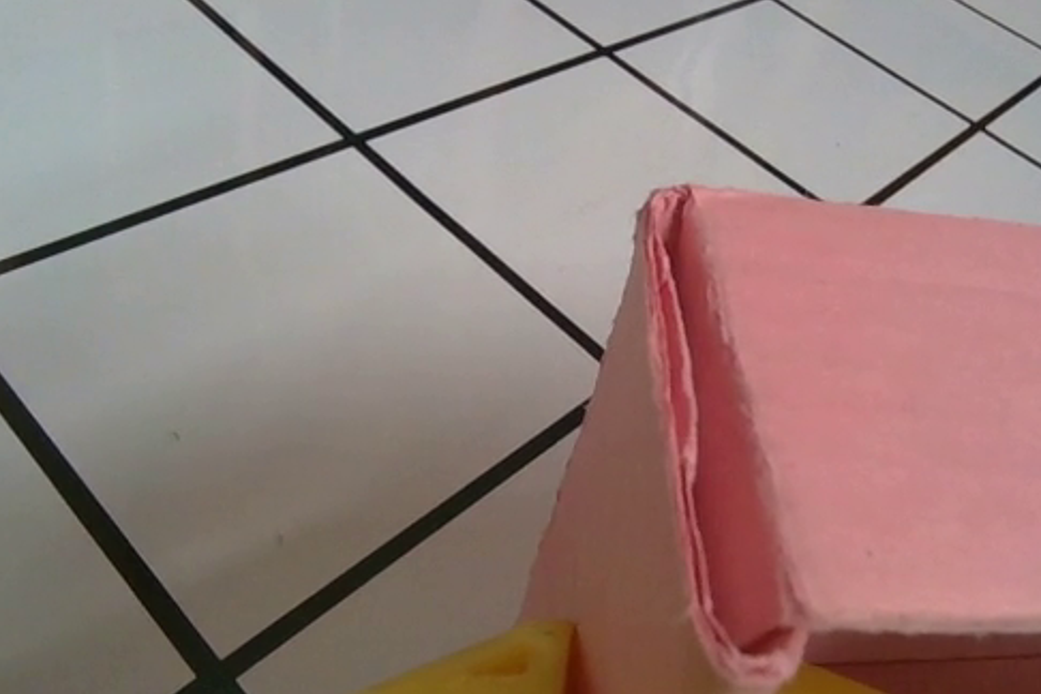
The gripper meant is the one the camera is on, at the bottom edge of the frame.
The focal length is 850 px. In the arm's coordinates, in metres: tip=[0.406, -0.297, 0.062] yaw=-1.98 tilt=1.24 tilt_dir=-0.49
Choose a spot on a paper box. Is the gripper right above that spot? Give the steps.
Paper box: pixel (967, 463)
Going straight down, the gripper lands at: (617, 664)
Gap right in the image ≈ 0.011 m
Gap up in the image ≈ -0.006 m (measured parallel to the ground, though from here the point appears above the landing spot)
Image right, in the arm's axes = (cos(yaw), sin(yaw)) = (cos(-1.98), sin(-1.98)) = (-0.398, -0.917)
Image up, in the arm's axes = (-sin(yaw), cos(yaw)) = (0.917, -0.398)
Move = gap right × image right + gap up × image up = 0.011 × (-0.398, -0.917) + (-0.006) × (0.917, -0.398) = (-0.010, -0.008) m
Goal = tip + move = (0.406, -0.297) + (-0.010, -0.008) = (0.396, -0.305) m
Distance to move = √((-0.010)² + (-0.008)²) = 0.013 m
Lined up (within 0.02 m)? 0.013 < 0.02, so yes
